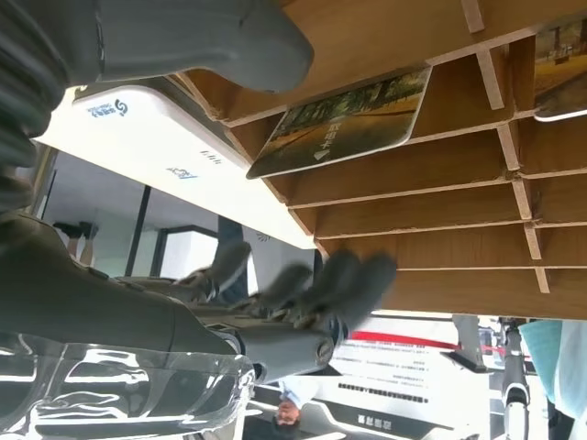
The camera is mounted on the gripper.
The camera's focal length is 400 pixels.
What's the distance from my viewpoint to the point at [569, 289]? Tell me briefly. Close to 180 millimetres.
How far off is the point at [393, 97] from whoever took this picture? Tell me briefly. Estimated at 116 millimetres.
Which is closer: the point at [494, 201], the point at [308, 150]? Answer in a sentence. It's the point at [308, 150].
Quick one: depth of the point at [275, 152]? Tell me briefly. Close to 129 millimetres.
The point at [175, 85] — depth? Tell me briefly. 272 millimetres, roughly.
